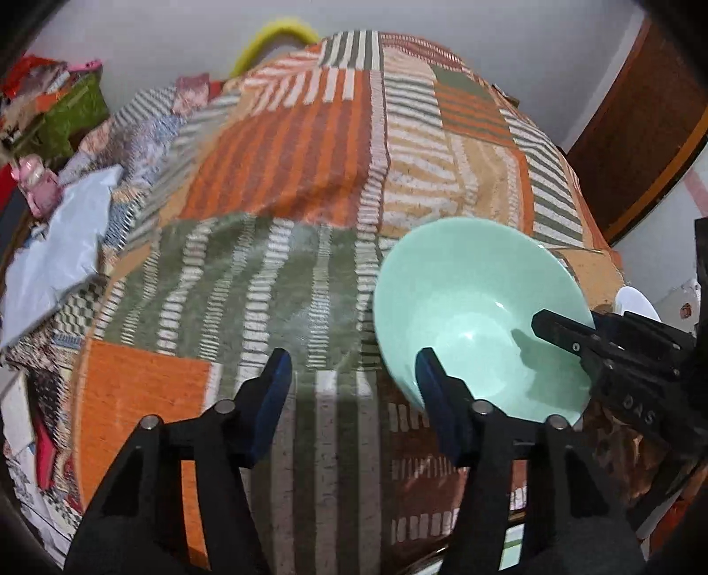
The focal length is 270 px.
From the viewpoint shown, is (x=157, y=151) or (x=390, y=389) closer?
(x=390, y=389)

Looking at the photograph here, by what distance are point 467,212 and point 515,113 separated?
1.050ft

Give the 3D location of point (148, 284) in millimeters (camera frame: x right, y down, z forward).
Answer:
(-158, -1, 165)

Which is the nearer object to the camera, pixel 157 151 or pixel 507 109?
pixel 507 109

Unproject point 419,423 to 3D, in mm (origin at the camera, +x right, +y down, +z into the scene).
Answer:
(36, 77, 135)

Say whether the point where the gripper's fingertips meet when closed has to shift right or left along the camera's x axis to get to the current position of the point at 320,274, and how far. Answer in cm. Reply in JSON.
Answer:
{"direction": "left", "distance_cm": 2.3}

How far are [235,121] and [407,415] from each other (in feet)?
1.175

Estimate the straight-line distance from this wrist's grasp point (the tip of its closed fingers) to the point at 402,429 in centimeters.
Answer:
5.2

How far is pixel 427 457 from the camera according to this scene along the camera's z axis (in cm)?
12.4

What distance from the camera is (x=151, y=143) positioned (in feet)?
1.597

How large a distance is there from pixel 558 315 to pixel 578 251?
0.599 feet

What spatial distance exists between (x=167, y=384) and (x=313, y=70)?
0.424 metres

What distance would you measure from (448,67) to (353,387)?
0.535 metres

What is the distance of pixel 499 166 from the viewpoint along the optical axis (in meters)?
0.274

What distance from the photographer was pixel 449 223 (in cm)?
16.6

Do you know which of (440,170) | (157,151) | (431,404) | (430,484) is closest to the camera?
(431,404)

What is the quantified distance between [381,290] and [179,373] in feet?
0.435

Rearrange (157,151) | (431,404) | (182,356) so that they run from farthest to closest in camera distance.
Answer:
(157,151) → (182,356) → (431,404)

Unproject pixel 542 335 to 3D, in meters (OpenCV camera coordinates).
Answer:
(0.118, 0.032, 0.139)

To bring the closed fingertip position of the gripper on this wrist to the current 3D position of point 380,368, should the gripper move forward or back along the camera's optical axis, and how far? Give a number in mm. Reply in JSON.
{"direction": "forward", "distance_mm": 24}

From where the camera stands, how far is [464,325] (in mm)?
171

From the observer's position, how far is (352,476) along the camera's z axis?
12.0 cm

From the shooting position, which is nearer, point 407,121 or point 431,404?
point 431,404

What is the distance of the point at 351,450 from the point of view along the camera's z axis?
12.8cm

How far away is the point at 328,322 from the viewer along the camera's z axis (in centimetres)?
16.4

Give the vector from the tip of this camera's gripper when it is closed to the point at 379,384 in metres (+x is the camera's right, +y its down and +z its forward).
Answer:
(0.014, 0.022, 0.019)

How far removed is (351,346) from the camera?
159 millimetres
